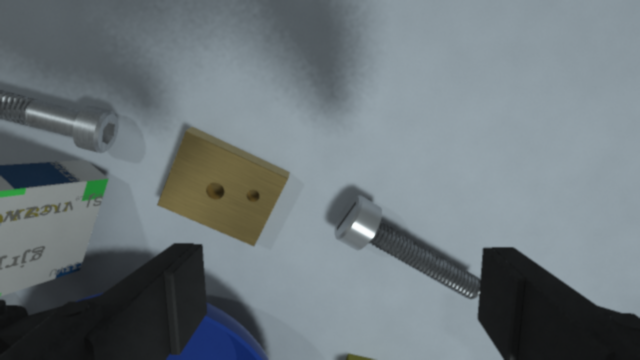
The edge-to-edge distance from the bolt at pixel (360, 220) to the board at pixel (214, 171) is 40 millimeters.
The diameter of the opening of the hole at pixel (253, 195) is 8 millimeters.
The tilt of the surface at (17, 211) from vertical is 28°.
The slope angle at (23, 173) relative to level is 90°.
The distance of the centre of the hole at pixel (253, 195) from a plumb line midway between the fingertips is 51 millimeters.
